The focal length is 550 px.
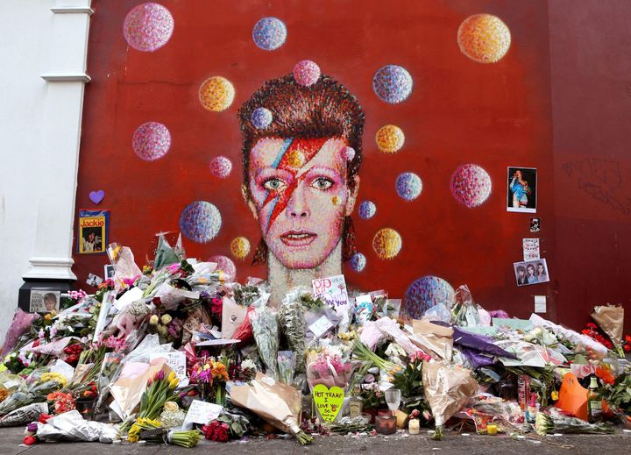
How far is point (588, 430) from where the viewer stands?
4.45 metres

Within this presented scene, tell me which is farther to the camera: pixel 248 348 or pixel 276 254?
pixel 276 254

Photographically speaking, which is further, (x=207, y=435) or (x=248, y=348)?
(x=248, y=348)

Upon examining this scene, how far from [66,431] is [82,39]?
5.52 meters

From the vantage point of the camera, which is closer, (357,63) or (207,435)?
(207,435)

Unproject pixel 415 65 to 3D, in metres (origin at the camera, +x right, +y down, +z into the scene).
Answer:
(1.36, -2.19, 7.43)

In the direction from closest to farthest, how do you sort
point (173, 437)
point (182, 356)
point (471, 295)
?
1. point (173, 437)
2. point (182, 356)
3. point (471, 295)

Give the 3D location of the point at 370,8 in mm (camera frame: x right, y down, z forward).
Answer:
(751, -3003, 7531)

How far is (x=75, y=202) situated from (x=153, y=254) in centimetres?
128

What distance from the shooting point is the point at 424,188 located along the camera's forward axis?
7289mm

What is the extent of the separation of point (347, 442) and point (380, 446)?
0.87 feet

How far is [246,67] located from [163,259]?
9.71 ft

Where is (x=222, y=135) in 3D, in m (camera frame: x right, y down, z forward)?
(-1.25, -1.24, 7.38)

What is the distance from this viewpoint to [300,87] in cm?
740

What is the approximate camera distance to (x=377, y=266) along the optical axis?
7195 mm

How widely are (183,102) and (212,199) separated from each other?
140cm

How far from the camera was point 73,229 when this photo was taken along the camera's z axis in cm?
730

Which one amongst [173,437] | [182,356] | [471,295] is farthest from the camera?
[471,295]

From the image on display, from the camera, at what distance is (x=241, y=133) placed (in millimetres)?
7367

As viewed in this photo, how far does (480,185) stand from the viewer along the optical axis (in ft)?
23.9

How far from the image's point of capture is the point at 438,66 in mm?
7426

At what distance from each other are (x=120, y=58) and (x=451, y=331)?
18.6 ft

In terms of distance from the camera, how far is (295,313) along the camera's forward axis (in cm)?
523
